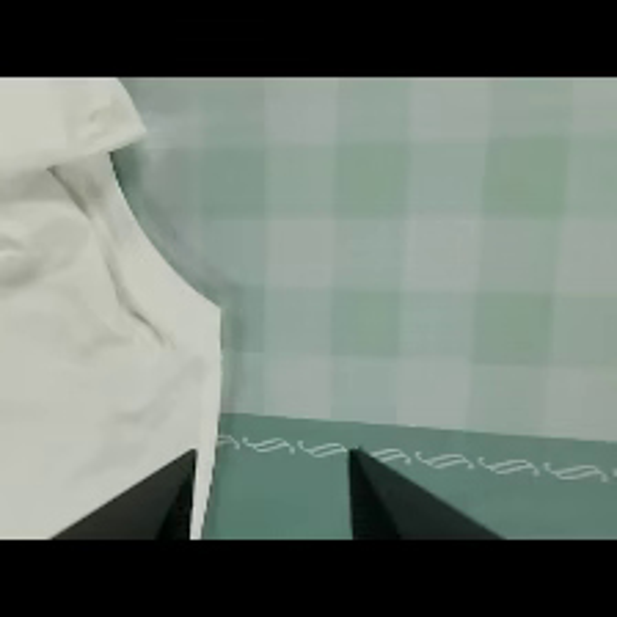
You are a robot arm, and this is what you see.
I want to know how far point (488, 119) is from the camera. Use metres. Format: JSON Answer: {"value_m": 0.332}
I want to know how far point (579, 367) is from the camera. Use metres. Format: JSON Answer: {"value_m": 0.343}
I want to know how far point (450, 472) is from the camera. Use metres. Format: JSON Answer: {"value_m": 0.370}
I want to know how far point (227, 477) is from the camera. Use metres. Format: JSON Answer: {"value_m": 0.410}
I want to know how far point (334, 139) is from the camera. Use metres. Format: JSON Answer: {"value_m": 0.354}
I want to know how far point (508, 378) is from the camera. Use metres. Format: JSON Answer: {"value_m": 0.354}
